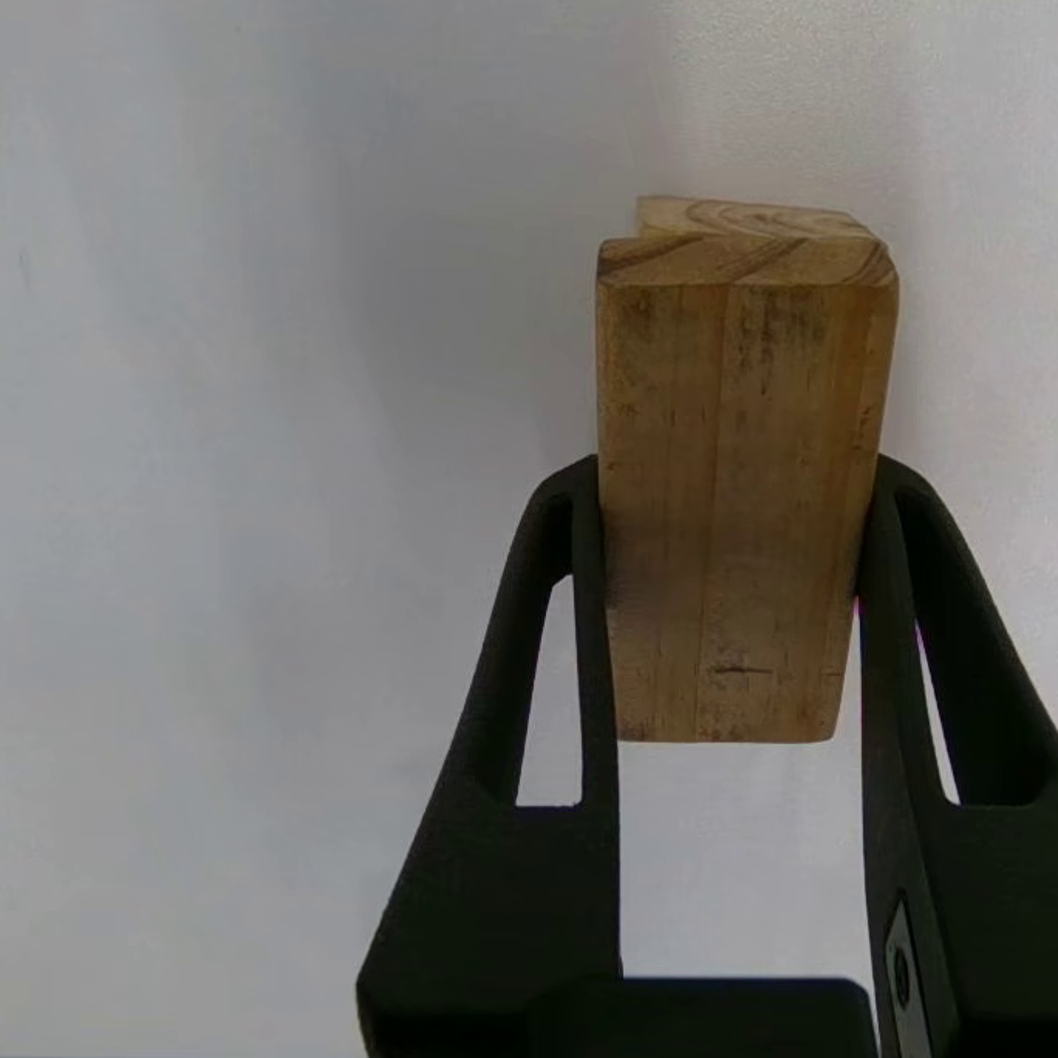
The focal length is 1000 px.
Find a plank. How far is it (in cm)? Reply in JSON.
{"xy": [750, 285], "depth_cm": 11.4}
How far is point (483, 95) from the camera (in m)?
0.160
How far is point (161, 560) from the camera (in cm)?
19.1
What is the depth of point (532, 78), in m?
0.159
